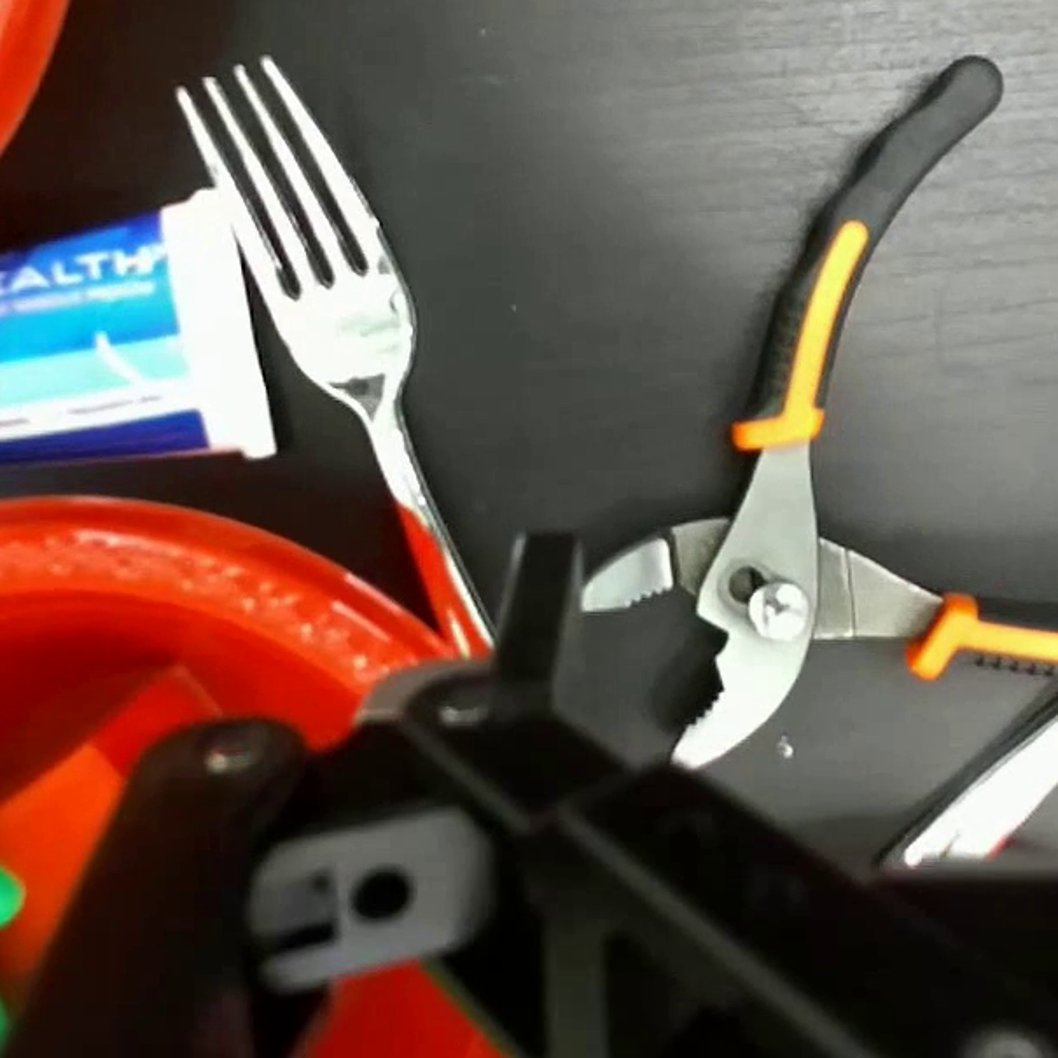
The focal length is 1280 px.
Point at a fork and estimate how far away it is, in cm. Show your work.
Location: (324, 268)
Opposite edges: (309, 379), (412, 332)
Apparent span = √((412 - 309)² + (379 - 332)²) = 113 px
Real span ≈ 2.2 cm
Distance = focal length × real span / apparent span = 1280 × 2.2 / 113 = 24.9 cm
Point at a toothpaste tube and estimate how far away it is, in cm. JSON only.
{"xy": [67, 352], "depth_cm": 23.7}
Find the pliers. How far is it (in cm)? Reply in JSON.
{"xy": [782, 588], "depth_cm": 25.3}
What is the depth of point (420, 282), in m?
0.260
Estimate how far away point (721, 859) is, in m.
0.089
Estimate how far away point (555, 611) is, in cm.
13.4
